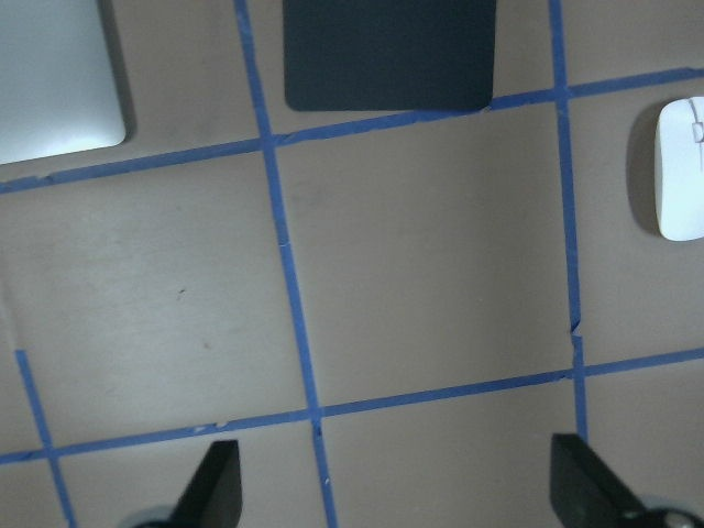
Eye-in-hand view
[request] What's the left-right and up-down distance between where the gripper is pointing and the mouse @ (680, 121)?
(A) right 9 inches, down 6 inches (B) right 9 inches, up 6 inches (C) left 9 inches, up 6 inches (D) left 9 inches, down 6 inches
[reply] B
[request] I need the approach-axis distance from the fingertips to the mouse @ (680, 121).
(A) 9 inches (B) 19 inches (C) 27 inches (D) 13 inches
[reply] A
